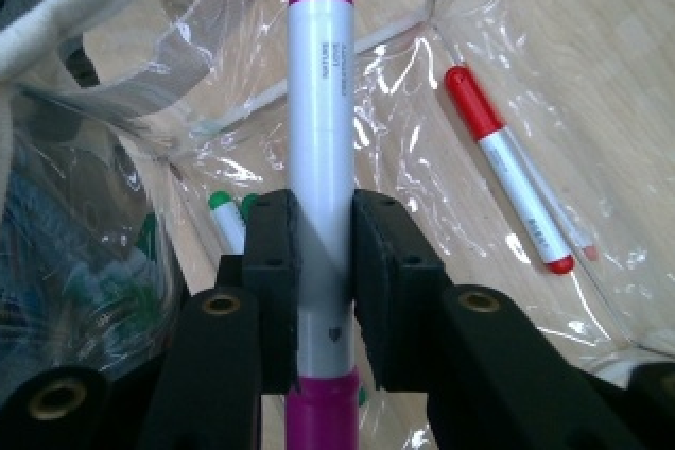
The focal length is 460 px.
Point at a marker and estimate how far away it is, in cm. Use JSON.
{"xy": [489, 132], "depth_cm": 27.0}
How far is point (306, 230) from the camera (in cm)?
11.2
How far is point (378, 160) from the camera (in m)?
0.286
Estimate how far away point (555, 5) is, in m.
0.295
